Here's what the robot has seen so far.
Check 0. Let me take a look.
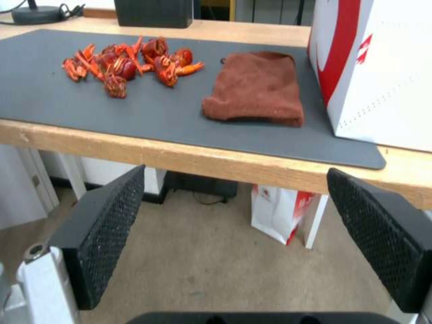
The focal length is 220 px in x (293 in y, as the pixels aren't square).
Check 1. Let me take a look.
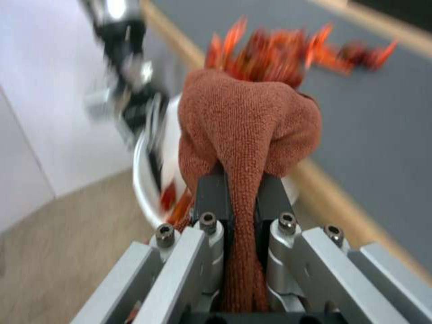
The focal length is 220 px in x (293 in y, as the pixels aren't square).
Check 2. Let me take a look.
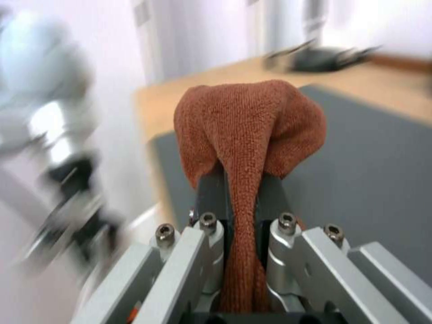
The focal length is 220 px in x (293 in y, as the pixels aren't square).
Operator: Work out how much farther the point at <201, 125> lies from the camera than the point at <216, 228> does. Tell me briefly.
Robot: Around 0.045m, I think.
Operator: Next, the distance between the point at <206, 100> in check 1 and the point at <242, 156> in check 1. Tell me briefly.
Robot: About 0.038m.
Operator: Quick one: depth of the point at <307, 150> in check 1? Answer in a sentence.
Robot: It's about 0.144m away.
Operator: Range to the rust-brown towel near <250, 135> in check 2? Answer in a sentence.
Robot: The camera is 0.116m from the rust-brown towel near <250, 135> in check 2.
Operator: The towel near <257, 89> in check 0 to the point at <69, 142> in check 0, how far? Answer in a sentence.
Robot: I get 0.249m.
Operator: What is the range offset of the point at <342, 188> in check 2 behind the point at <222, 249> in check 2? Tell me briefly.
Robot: Roughly 0.161m.
